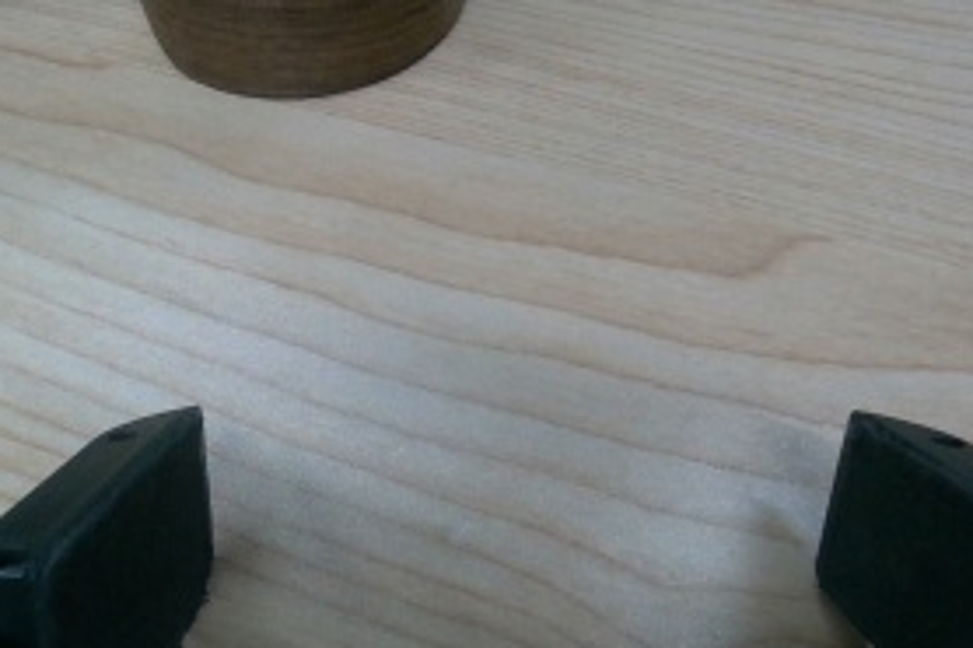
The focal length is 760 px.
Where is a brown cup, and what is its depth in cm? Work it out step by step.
Position in the image: (264, 47)
Edge pixels: (166, 49), (428, 49)
Apparent span = 428 - 166 = 262 px
Real span ~ 4.9 cm
Depth = focal length * real span / apparent span = 760 * 4.9 / 262 = 14.2 cm
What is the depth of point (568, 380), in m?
0.114
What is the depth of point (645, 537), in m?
0.103
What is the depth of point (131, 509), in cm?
7.2
